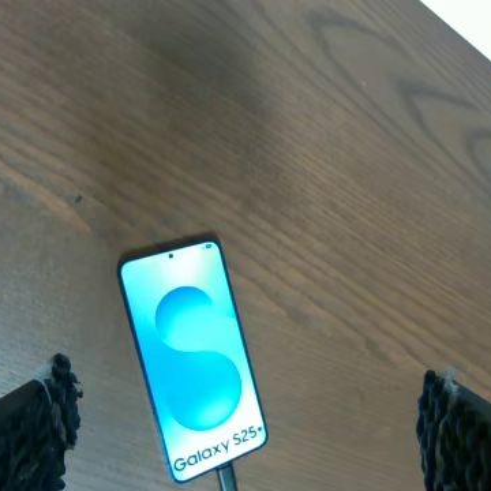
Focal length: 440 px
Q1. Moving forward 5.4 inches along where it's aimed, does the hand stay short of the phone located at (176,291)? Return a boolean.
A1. true

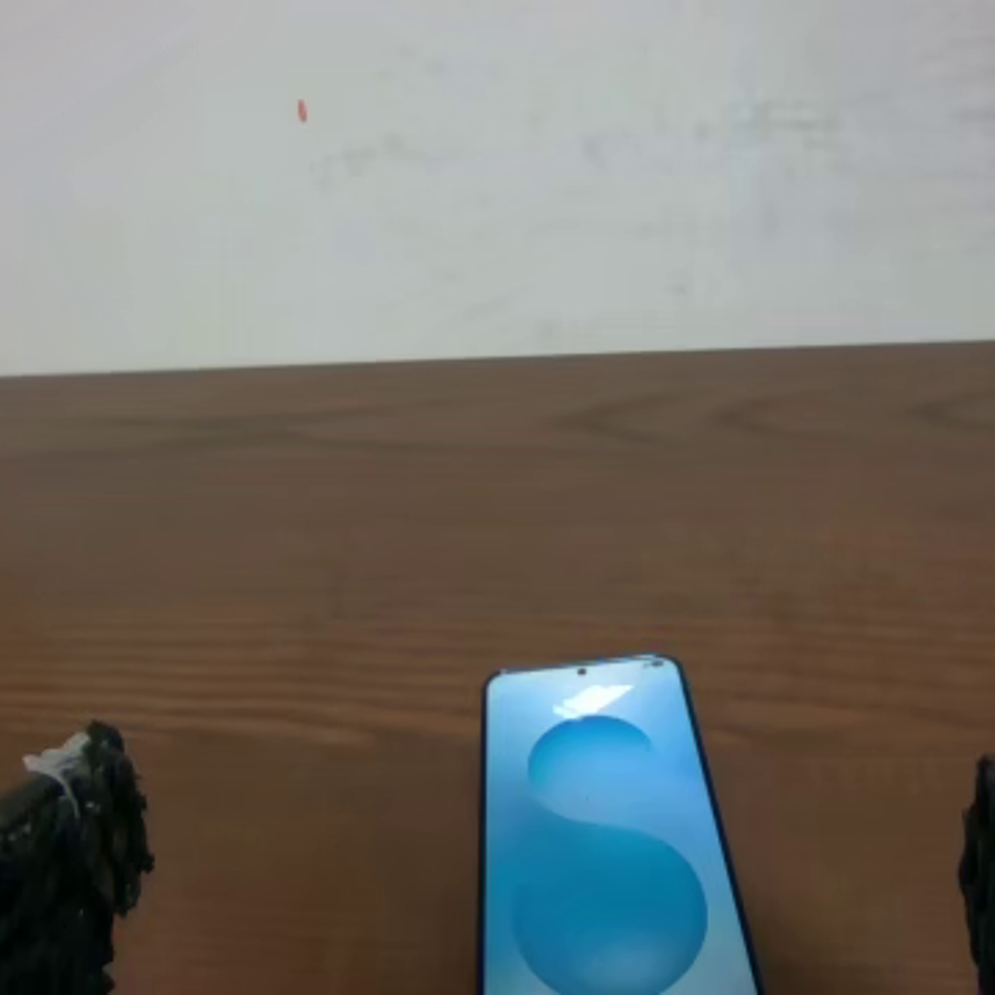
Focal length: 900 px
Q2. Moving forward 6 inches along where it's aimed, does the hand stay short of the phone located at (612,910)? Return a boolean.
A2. false

